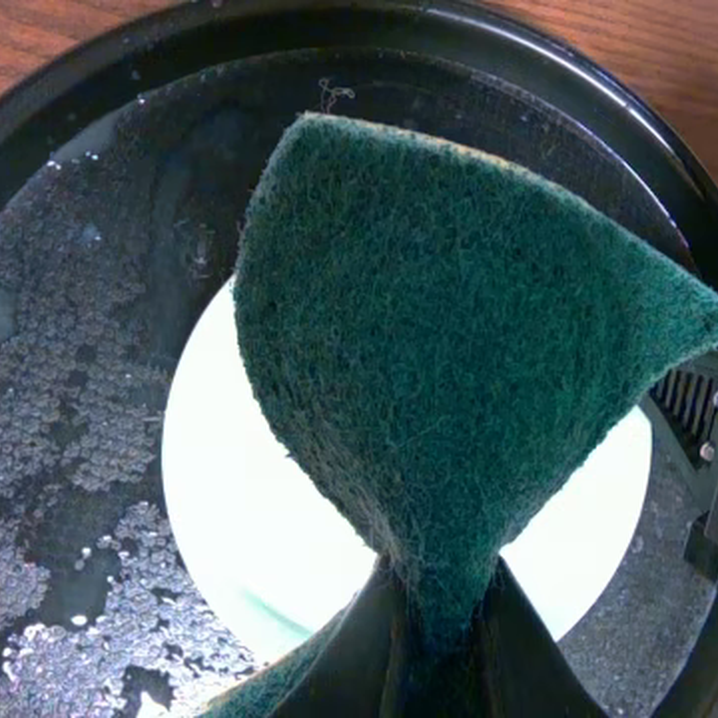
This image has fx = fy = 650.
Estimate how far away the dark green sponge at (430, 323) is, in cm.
8.4
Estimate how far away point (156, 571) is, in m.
0.225
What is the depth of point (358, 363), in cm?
8.1
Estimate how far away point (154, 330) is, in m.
0.225
